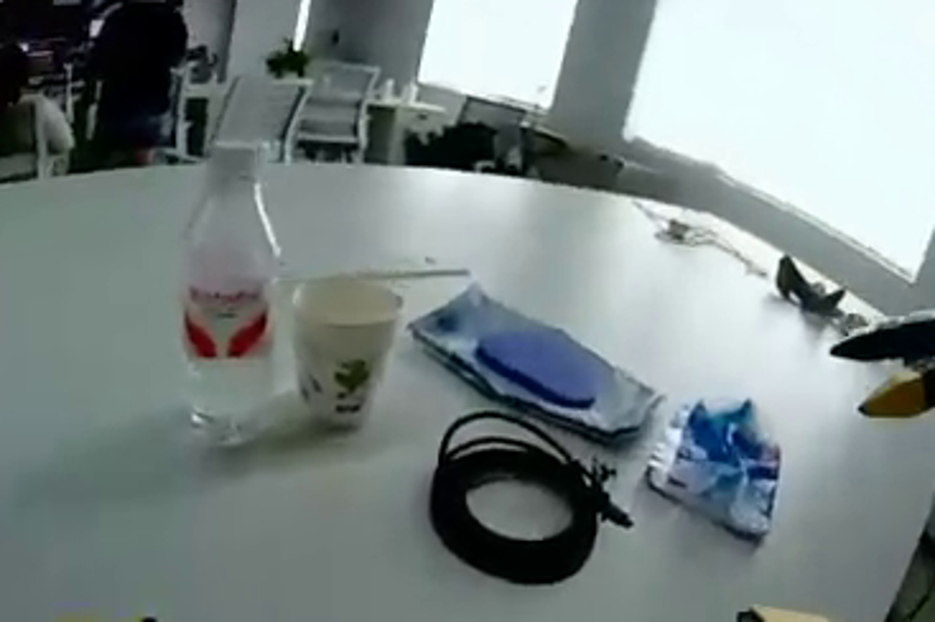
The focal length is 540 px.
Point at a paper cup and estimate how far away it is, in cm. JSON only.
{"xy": [332, 340], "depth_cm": 31.2}
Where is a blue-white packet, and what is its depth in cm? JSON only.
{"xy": [717, 465], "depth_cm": 33.5}
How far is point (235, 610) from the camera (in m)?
0.227
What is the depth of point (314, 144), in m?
3.095
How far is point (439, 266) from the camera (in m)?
0.644
